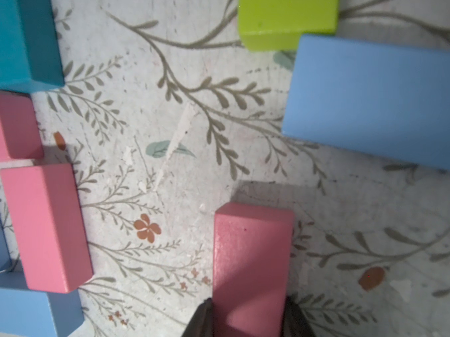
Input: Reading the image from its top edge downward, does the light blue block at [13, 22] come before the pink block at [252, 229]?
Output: yes
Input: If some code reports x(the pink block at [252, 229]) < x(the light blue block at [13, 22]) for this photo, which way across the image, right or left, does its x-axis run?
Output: left
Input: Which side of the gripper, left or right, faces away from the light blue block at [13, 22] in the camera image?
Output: right
